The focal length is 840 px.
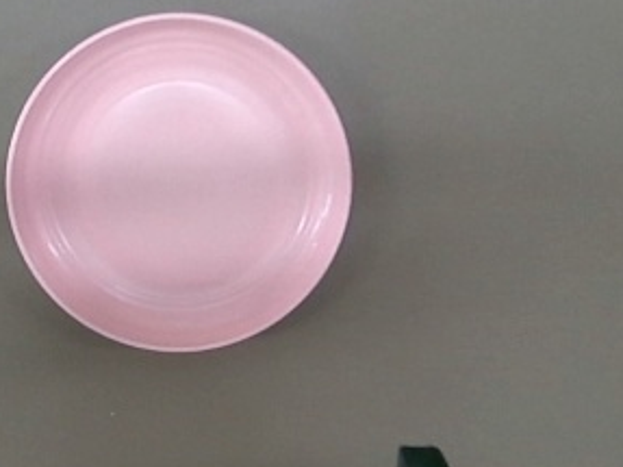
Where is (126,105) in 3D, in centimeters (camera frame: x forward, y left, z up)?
(48.0, 10.8, 7.5)

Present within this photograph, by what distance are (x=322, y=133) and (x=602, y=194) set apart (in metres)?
0.184

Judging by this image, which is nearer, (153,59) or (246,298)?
(153,59)

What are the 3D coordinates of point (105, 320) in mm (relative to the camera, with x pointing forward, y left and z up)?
(492, 122, -51)

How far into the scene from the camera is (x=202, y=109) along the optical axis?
0.488 meters

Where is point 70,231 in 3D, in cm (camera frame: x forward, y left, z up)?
(48.9, 14.3, 0.1)

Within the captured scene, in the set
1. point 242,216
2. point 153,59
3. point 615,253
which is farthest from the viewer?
point 615,253

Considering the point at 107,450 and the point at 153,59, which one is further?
the point at 107,450

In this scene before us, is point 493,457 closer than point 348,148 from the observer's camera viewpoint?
No

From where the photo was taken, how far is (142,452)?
1.772ft

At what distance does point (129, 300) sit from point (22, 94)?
13.8 cm

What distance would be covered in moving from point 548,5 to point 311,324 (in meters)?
0.240

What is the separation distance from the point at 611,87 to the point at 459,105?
0.093 meters

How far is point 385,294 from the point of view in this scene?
53.9 centimetres

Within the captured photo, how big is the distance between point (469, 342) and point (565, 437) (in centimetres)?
9.3

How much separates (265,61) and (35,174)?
0.483 feet

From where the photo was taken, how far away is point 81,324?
514mm

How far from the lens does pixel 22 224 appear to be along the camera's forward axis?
1.539 feet

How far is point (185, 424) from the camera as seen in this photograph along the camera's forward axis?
1.771ft

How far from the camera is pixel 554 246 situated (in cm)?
54.8

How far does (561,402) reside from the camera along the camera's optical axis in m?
0.575

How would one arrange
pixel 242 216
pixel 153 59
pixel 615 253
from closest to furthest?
1. pixel 153 59
2. pixel 242 216
3. pixel 615 253

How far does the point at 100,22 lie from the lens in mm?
471
